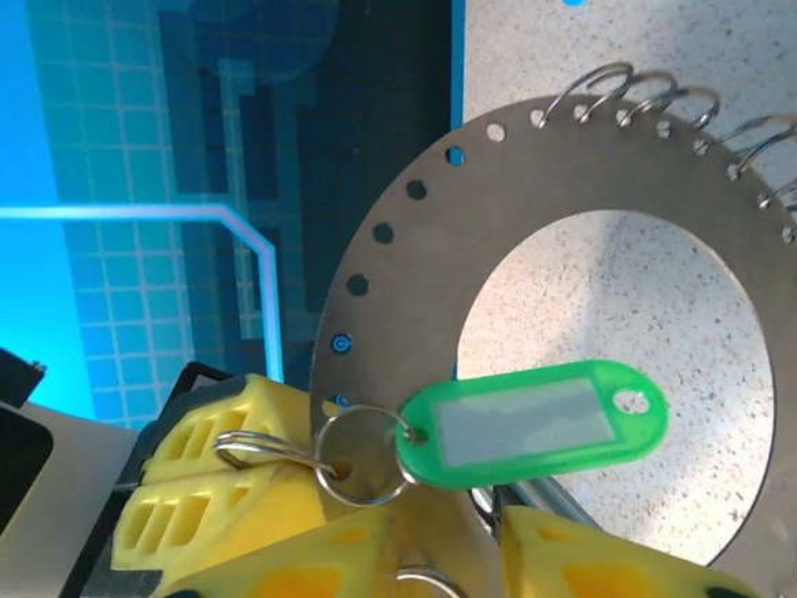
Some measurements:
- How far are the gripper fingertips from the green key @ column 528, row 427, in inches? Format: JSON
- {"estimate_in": 0.9}
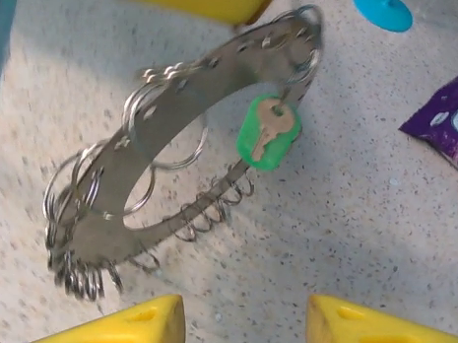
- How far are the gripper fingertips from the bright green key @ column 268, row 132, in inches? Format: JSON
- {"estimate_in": 3.2}
